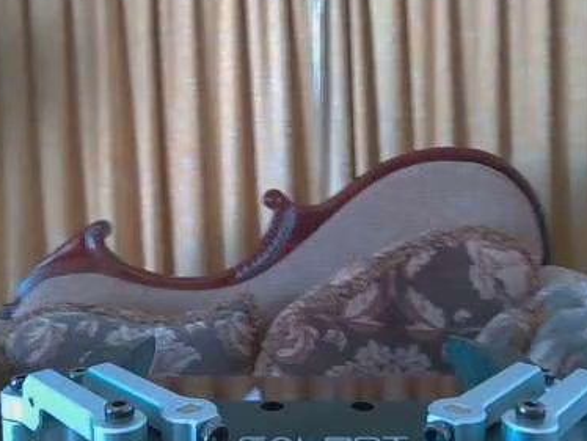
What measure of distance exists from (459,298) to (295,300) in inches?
16.81

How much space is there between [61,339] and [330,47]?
1.426 m

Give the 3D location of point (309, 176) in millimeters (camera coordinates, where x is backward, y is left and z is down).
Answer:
(-2396, -63, -172)

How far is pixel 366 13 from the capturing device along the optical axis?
2.356 metres

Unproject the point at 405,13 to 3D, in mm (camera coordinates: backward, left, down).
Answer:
(-2355, -430, -797)

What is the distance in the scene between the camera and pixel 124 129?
241.7 centimetres

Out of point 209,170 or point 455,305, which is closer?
point 455,305

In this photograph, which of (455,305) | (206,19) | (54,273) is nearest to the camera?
(455,305)

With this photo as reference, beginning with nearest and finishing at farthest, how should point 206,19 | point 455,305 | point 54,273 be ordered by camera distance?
point 455,305
point 54,273
point 206,19

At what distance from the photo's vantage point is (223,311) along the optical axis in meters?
1.700

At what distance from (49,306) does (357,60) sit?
4.676 feet

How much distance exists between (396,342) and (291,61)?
1.232m

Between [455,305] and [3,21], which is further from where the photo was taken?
[3,21]

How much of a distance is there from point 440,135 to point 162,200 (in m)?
1.114

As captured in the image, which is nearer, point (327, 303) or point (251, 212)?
point (327, 303)

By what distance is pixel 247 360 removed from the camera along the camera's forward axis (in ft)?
5.448

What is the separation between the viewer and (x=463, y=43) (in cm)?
235.7

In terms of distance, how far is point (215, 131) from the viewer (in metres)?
2.395

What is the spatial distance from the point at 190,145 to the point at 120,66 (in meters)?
0.425

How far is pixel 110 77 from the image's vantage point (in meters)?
2.399

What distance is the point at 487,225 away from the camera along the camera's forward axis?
175.3 cm

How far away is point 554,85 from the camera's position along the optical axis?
233.5 cm

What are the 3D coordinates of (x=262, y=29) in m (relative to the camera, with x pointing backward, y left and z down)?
(-2.343, 0.118, -0.737)
